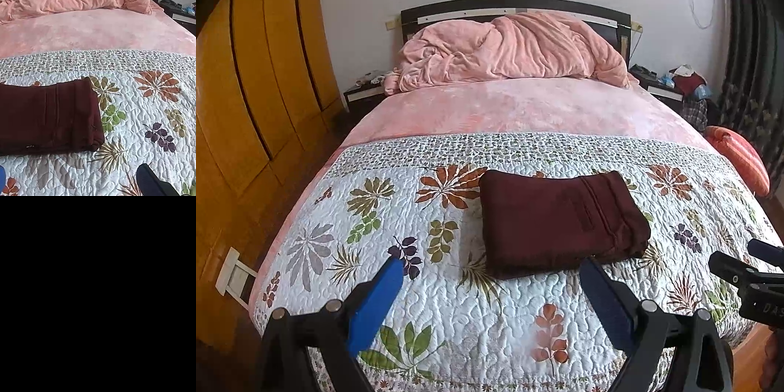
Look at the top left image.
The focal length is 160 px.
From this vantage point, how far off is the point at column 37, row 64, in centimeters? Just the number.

58

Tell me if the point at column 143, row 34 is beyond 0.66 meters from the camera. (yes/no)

Yes.

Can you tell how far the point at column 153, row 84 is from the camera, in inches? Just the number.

20

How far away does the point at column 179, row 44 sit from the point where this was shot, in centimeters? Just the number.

79

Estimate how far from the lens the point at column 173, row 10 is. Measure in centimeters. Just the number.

150

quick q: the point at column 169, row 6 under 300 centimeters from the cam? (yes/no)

Yes.

